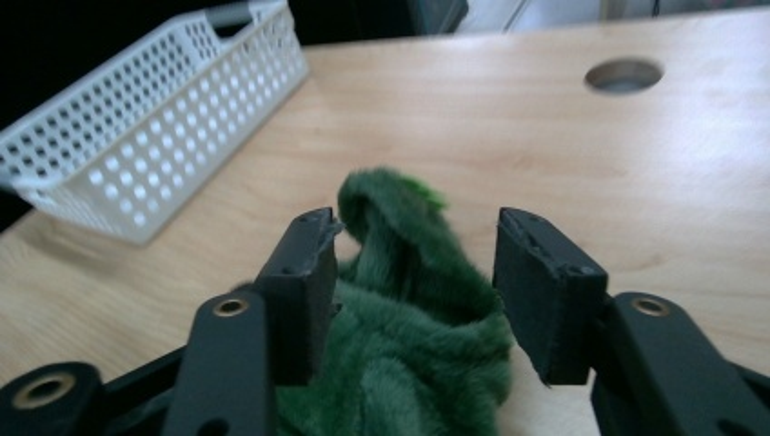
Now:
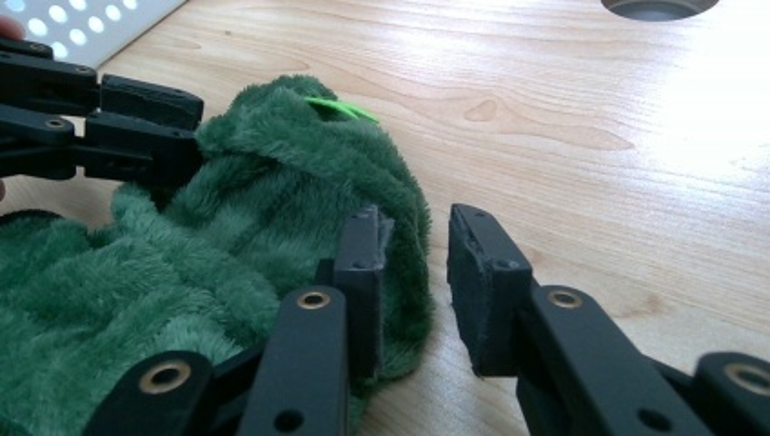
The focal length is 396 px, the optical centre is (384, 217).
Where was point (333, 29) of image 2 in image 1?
[398, 121]
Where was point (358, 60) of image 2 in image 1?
[425, 140]
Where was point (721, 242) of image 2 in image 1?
[691, 221]
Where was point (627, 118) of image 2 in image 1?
[621, 156]
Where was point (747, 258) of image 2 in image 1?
[707, 227]
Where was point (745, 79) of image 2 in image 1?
[688, 124]
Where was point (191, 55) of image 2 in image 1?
[292, 150]
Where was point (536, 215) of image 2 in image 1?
[575, 222]
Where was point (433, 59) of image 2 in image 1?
[479, 133]
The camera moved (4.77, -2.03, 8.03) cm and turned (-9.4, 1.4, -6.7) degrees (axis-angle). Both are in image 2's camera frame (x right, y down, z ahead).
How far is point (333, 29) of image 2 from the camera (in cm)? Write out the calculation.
Match in image 1: (398, 121)
Lens distortion: small
Without the rotation = (398, 121) rotated by (9.4, -1.4, 6.7) degrees = (404, 51)
Disparity in x = 404 - 333 = 71 px
Pixels from centre = 404 - 384 = 20 px
Depth = (focal length * move right - pixels from centre * move ahead) / disparity = (396 * 4.77 - 20 * 8.03) / 71 = (1888.92 - 160.6) / 71 = 1728.32 / 71 = 24.3 cm
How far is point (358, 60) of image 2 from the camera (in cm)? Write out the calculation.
Match in image 1: (425, 140)
Lens distortion: small
Without the rotation = (425, 140) rotated by (9.4, -1.4, 6.7) degrees = (430, 75)
Disparity in x = 430 - 358 = 72 px
Pixels from centre = 430 - 384 = 46 px
Depth = (focal length * move right - pixels from centre * move ahead) / disparity = (396 * 4.77 - 46 * 8.03) / 72 = (1888.92 - 369.38) / 72 = 1519.54 / 72 = 21.1 cm
